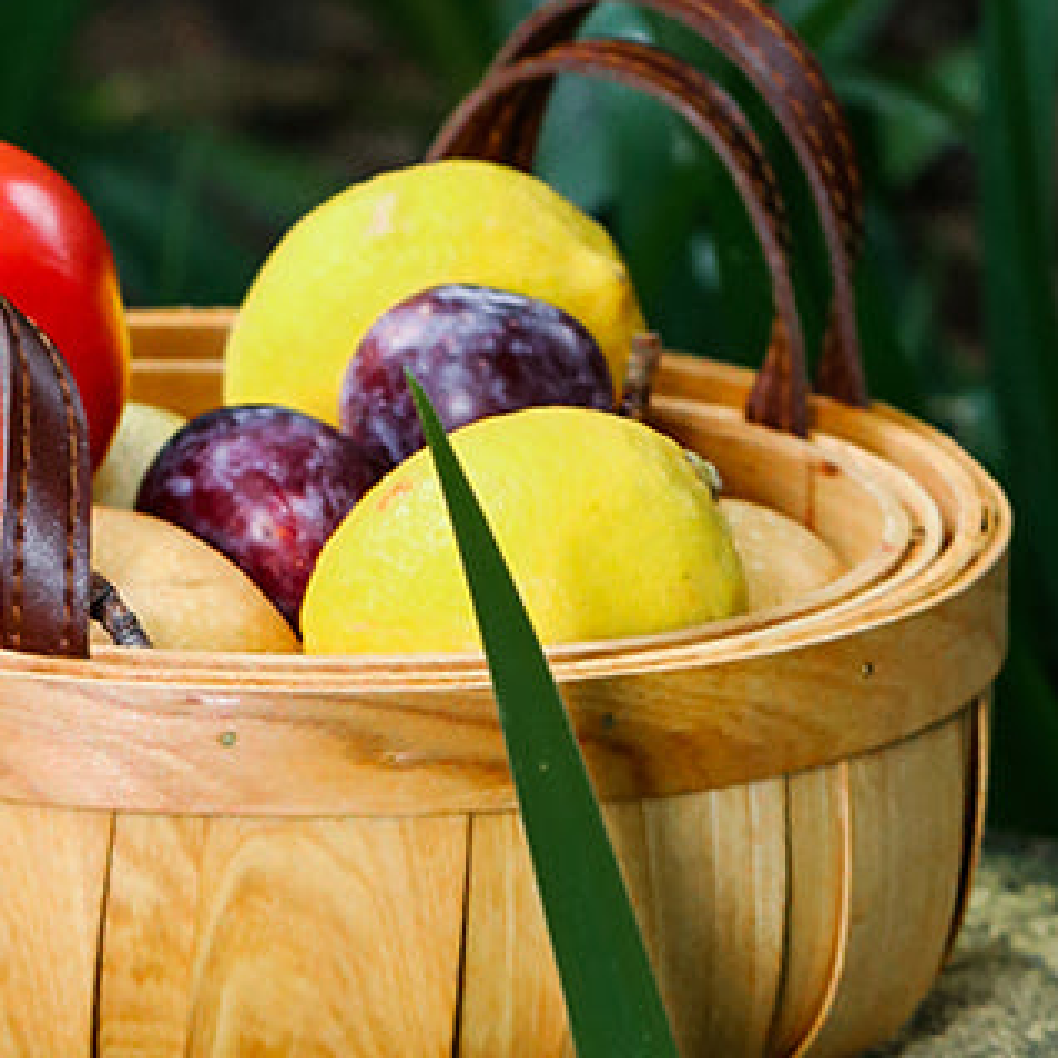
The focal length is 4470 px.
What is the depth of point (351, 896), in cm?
69.0
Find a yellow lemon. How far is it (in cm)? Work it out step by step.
Position in the image: (550, 530)
Edge pixels: (311, 577), (720, 510)
Size in pixels = sqrt((720 - 311)^2 + (577 - 510)^2) = 414 px
True size ≈ 6.8 cm
Distance from the camera = focal length * true size / size in pixels = 4470 * 6.8 / 414 = 73.4 cm
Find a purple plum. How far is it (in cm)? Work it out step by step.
Position in the image: (467, 364)
Edge pixels: (344, 387), (597, 341)
Size in pixels = sqrt((597 - 344)^2 + (387 - 341)^2) = 257 px
True size ≈ 4.5 cm
Distance from the camera = focal length * true size / size in pixels = 4470 * 4.5 / 257 = 78.3 cm
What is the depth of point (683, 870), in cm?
70.6
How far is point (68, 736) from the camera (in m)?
0.685
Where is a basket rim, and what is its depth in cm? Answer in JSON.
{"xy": [241, 706], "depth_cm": 68.0}
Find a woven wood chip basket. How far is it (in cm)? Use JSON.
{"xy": [181, 790], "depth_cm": 68.4}
